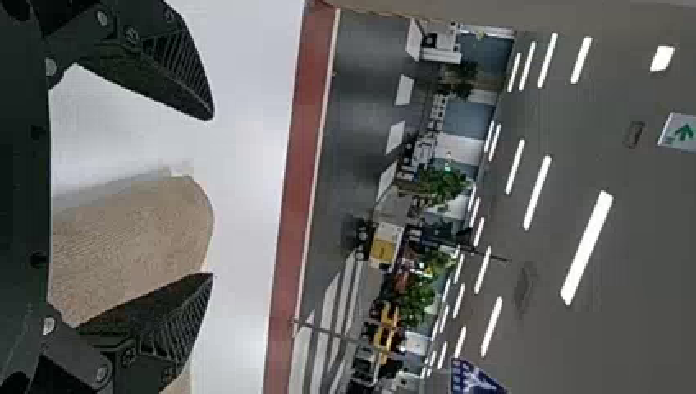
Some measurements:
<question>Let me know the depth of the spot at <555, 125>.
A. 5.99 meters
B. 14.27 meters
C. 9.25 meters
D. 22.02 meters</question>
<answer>A</answer>
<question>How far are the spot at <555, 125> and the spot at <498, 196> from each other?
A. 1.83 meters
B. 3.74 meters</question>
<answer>B</answer>
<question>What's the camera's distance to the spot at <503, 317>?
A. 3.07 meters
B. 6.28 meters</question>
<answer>B</answer>
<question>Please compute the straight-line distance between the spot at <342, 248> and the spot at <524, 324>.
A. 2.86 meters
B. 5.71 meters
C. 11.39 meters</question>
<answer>A</answer>
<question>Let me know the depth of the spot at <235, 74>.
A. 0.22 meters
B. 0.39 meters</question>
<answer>B</answer>
